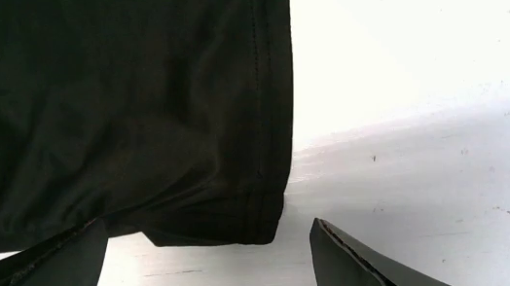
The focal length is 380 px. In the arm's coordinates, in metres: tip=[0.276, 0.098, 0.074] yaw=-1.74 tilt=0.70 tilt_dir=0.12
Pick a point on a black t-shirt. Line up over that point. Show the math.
Black t-shirt: pixel (112, 84)
Where the gripper would land: (240, 192)
Error right in the image: about -0.073 m
Error up in the image: about 0.058 m
Image right, in the arm's axes = (cos(yaw), sin(yaw)) = (cos(-1.74), sin(-1.74)) = (-0.168, -0.986)
Image up, in the arm's axes = (-sin(yaw), cos(yaw)) = (0.986, -0.168)
Move = error right * image right + error up * image up = -0.073 * (-0.168, -0.986) + 0.058 * (0.986, -0.168) = (0.069, 0.062) m
Target = tip + move = (0.276, 0.098) + (0.069, 0.062) = (0.345, 0.160) m
Distance to move = sqrt(0.069^2 + 0.062^2) = 0.093 m
Lined up already (within 0.02 m)? 0.093 >= 0.02, so no
